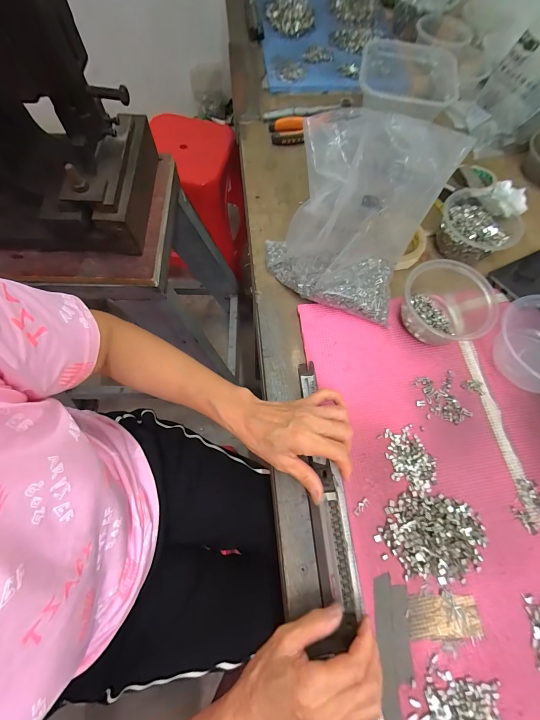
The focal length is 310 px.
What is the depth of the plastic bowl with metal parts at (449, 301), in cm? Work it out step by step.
Edges: (401, 302), (498, 302)
Actual span: about 13.2 cm
Apparent span = 498 - 401 = 97 px
Depth = focal length * actual span / apparent span = 310 * 13.2 / 97 = 42.2 cm
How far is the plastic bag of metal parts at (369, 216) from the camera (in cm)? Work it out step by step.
Edges: (399, 113), (333, 308)
Actual span: about 25.8 cm
Apparent span = sqrt((399 - 333)^2 + (308 - 113)^2) = 206 px
Depth = focal length * actual span / apparent span = 310 * 25.8 / 206 = 38.8 cm
